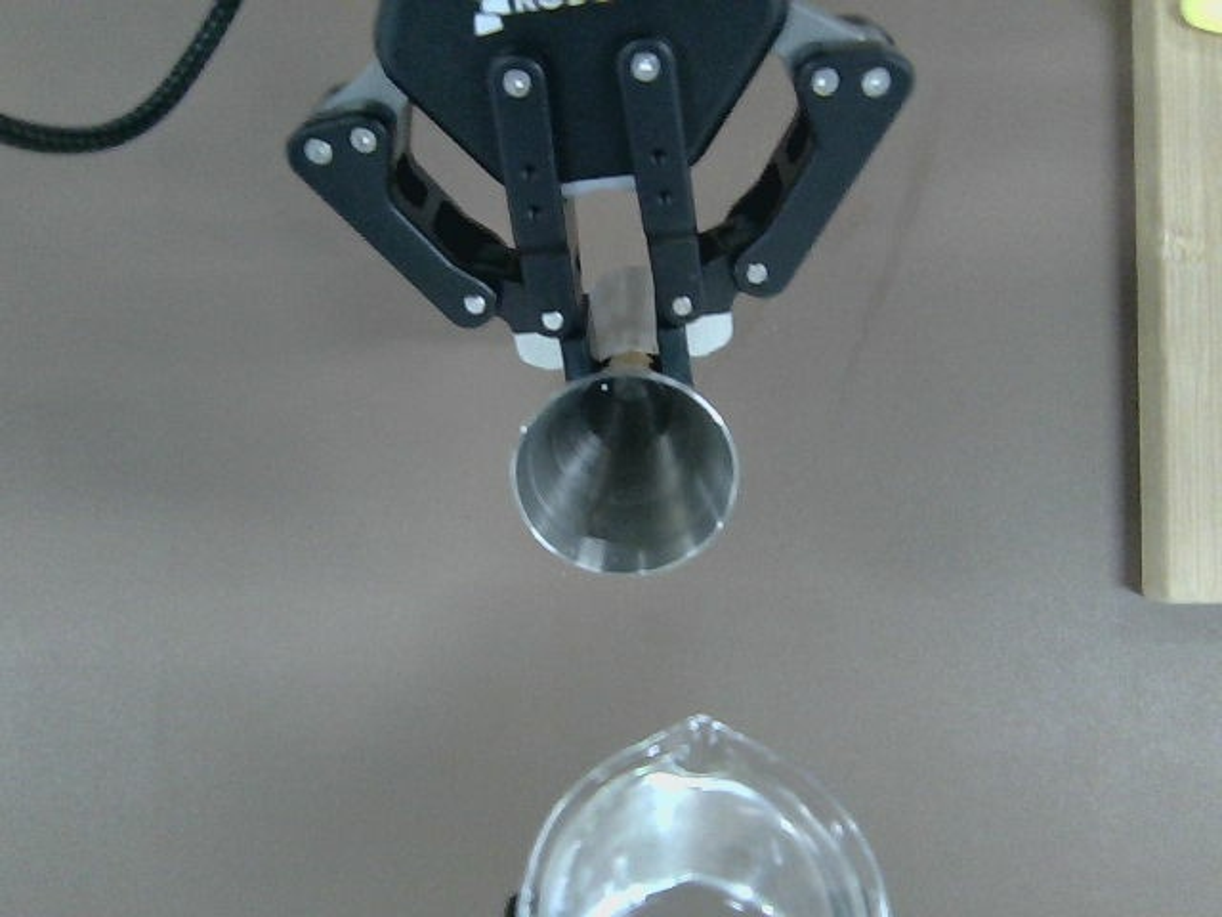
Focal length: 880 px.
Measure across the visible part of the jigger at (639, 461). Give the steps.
Physical size ≈ 4.9 cm
Edge pixels: (550, 551), (704, 397)
Size in pixels = √((704 - 550)² + (551 - 397)²) = 218 px
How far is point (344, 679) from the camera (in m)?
0.38
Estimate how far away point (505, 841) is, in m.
0.37
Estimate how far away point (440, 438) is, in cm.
37.7
